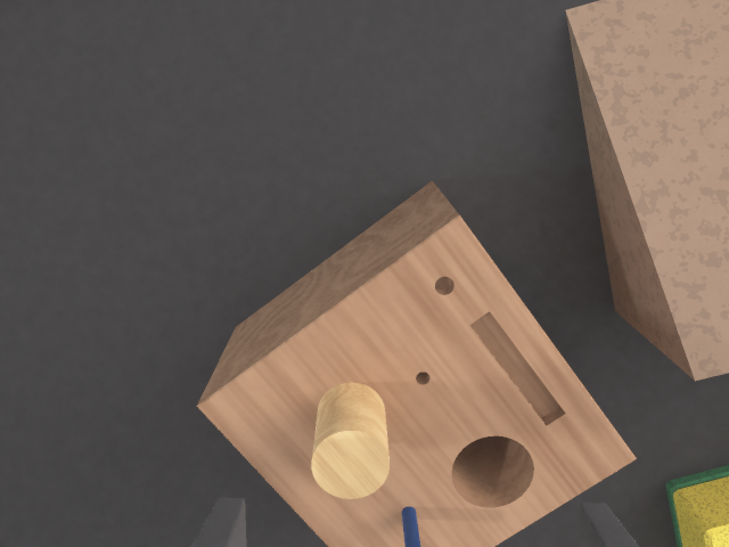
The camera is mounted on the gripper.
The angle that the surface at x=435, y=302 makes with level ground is 0 deg.
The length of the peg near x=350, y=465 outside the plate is 0.029 m.
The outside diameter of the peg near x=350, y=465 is 0.022 m.
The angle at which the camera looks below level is 73 deg.
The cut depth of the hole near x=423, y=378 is 0.007 m.
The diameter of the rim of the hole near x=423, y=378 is 0.004 m.
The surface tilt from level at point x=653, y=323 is 90 deg.
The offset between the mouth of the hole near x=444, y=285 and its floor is 0.005 m.
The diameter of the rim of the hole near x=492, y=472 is 0.027 m.
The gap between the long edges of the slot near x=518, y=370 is 0.007 m.
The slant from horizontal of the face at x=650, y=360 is 0 deg.
